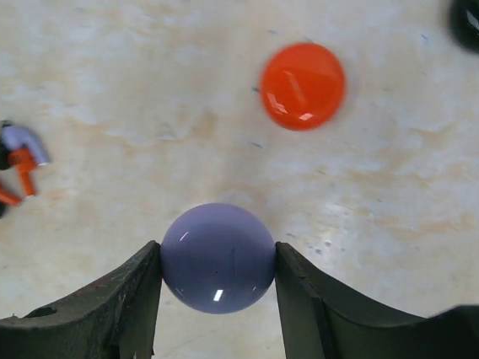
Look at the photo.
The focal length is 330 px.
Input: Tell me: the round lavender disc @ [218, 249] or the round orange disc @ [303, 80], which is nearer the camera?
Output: The round lavender disc.
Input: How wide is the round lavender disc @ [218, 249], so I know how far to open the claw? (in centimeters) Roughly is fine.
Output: 4 cm.
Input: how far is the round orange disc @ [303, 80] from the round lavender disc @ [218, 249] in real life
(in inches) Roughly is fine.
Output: 4 in.
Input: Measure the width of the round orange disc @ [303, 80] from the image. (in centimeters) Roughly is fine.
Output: 5 cm.
